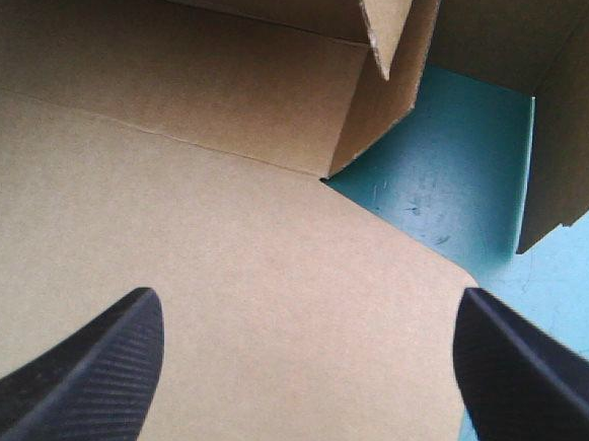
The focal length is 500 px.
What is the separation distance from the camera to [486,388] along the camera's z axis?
0.105 metres

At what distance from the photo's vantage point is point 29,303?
0.280 meters

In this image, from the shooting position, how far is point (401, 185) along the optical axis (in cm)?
28.3

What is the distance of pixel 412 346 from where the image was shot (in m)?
0.257

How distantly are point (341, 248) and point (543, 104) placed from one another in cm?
13.7

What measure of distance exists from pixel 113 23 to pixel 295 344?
0.238 meters

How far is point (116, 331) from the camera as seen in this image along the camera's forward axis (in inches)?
3.84

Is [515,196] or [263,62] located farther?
[263,62]

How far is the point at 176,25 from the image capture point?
32.6 centimetres

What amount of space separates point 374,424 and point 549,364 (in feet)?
0.587

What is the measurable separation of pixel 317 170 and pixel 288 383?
116mm

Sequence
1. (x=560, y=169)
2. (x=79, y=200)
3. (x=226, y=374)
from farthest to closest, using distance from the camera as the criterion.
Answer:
(x=79, y=200) → (x=226, y=374) → (x=560, y=169)

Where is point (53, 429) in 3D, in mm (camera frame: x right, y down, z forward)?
(-34, 30, 75)

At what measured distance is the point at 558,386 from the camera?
7.9 cm

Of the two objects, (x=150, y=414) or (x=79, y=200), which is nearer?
(x=150, y=414)

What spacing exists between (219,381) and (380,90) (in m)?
0.167

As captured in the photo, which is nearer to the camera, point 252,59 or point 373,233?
point 373,233

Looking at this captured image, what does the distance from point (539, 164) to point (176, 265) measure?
202 mm

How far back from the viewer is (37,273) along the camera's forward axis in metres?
0.285

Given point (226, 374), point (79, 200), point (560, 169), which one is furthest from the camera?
point (79, 200)

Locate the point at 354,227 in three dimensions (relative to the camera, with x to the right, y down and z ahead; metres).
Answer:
(0.033, 0.004, 0.277)

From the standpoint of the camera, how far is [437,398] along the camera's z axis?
0.818 ft

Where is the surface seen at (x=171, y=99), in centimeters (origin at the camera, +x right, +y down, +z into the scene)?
(-7.6, -7.5, 30.9)
